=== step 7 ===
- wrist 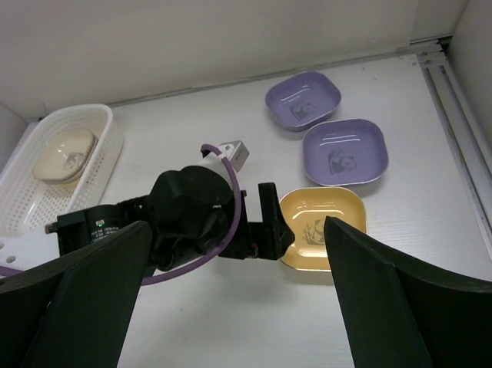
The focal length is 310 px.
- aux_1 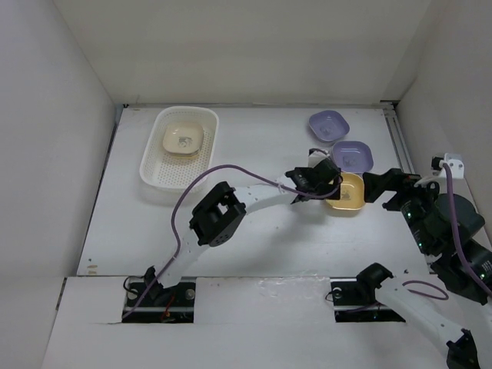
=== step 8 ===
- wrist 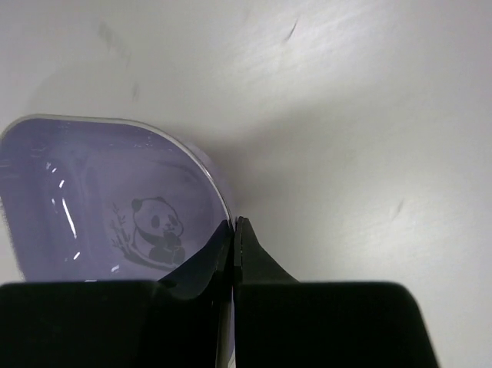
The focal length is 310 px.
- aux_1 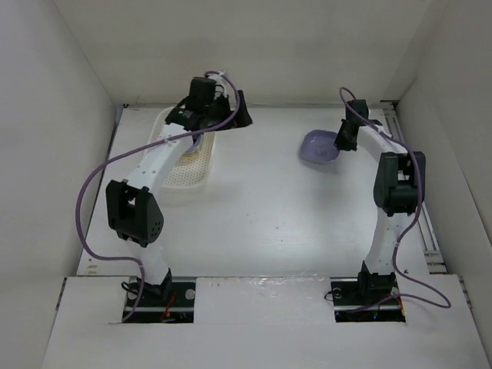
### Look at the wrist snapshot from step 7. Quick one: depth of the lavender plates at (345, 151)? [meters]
It's about 0.571 metres away.

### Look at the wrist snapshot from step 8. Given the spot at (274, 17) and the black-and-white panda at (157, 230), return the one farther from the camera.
Probably the black-and-white panda at (157, 230).

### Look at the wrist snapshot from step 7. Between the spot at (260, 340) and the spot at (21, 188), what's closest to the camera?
The spot at (260, 340) is nearer the lens.

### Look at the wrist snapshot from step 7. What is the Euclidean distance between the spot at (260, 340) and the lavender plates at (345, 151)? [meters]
Estimated: 0.358 metres.

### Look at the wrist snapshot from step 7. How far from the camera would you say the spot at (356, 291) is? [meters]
0.107 metres from the camera.

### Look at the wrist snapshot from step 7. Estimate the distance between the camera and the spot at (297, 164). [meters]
About 0.589 metres.

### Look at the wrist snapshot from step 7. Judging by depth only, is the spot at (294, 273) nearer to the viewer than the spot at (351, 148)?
yes

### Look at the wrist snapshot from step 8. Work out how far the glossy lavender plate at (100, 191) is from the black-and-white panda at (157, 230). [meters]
0.042 metres or so.

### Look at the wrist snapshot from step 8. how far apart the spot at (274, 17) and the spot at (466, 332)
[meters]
It's about 0.220 metres.

